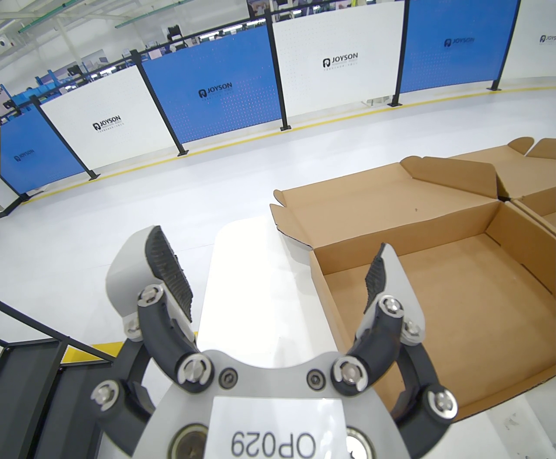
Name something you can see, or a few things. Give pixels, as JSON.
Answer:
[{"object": "grey metal plate", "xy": [269, 391]}]

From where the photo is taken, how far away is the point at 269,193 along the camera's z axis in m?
1.74

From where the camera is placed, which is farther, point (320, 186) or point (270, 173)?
point (270, 173)

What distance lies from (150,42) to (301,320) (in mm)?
4510

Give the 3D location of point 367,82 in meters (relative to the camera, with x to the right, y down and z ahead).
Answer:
(1.183, -1.840, 2.428)

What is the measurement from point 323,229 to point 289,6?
299.3 centimetres

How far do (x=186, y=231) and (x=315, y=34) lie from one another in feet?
8.00

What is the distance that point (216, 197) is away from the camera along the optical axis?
1.84 m

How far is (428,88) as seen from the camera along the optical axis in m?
2.49

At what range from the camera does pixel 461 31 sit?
201.9 cm

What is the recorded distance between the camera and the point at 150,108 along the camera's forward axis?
245.7cm

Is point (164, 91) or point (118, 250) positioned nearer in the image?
point (118, 250)

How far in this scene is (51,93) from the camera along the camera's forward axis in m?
2.20

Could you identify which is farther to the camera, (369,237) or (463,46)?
(463,46)

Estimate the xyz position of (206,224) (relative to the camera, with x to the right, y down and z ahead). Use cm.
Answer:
(-49.1, -7.6, 161.3)

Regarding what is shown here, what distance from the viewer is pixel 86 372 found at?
71.8 centimetres

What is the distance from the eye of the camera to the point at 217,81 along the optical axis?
234.6 cm

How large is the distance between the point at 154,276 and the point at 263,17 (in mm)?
3018
